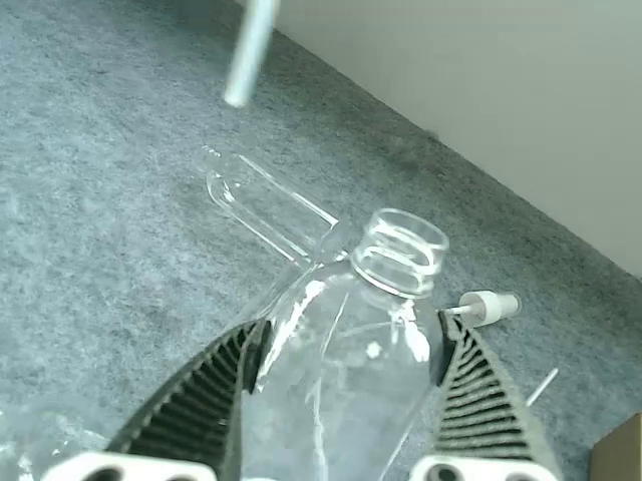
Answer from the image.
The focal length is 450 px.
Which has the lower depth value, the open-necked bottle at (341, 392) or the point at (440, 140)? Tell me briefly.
The open-necked bottle at (341, 392) is nearer the lens.
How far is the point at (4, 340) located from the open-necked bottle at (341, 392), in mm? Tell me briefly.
Estimated: 180 millimeters.
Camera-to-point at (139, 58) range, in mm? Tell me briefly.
About 429 millimeters from the camera.
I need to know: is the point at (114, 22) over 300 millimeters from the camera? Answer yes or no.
yes
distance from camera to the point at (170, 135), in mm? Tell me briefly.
It's 352 millimeters away.
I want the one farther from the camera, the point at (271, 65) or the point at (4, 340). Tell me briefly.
Looks like the point at (271, 65).
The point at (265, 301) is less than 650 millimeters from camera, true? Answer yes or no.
yes
